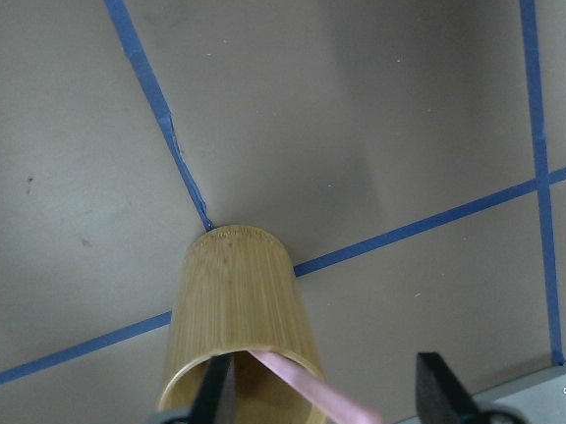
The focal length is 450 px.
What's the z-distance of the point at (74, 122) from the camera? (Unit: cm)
Approx. 27.4 cm
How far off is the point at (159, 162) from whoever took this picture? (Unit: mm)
Approx. 290 mm
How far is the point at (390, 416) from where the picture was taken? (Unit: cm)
Approx. 40.8 cm
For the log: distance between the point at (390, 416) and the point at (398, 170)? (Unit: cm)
Approx. 23.5 cm
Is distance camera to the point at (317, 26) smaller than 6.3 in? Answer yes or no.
No
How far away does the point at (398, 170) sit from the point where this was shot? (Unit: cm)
Approx. 31.3 cm
